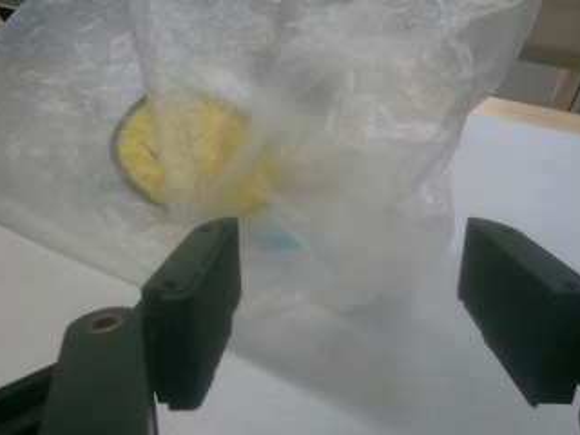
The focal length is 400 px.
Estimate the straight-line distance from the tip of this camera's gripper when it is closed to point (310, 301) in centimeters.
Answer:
12.5

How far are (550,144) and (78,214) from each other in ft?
1.315

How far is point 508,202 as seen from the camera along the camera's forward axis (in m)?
0.288

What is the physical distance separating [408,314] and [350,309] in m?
0.033

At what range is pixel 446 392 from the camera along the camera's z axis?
0.187m

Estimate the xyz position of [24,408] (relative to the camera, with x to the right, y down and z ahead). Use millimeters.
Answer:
(-41, 30, 64)

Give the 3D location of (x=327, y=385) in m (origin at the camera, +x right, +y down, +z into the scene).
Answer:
(0.019, 0.083, 0.194)

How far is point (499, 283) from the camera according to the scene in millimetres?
81

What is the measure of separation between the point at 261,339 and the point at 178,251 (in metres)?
0.141

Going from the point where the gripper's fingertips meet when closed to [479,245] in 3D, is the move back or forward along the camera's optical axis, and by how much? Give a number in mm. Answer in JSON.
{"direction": "back", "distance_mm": 23}

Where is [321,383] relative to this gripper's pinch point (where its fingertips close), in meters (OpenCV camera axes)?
(-0.001, 0.076, 0.083)

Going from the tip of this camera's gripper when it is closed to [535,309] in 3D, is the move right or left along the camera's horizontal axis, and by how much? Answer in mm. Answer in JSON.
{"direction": "right", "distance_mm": 28}

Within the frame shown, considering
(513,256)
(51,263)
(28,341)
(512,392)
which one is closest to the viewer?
(513,256)

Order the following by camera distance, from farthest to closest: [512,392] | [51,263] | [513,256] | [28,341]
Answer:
[51,263]
[28,341]
[512,392]
[513,256]

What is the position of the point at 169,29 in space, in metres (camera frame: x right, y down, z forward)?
(-0.069, -0.109, 0.233)

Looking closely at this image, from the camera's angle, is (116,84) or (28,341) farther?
(116,84)

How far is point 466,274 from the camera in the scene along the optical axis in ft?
0.311

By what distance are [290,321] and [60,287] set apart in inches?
5.59

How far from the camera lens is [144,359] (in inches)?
2.36

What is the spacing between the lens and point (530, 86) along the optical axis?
1.957 m

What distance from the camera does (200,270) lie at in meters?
0.077

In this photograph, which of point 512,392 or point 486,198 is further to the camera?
point 486,198

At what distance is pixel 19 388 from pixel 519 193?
1.064ft

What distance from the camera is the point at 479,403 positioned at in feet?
0.600

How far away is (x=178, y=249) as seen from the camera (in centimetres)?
8.7

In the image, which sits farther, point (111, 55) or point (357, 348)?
point (111, 55)

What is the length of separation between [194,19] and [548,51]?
4.988 ft
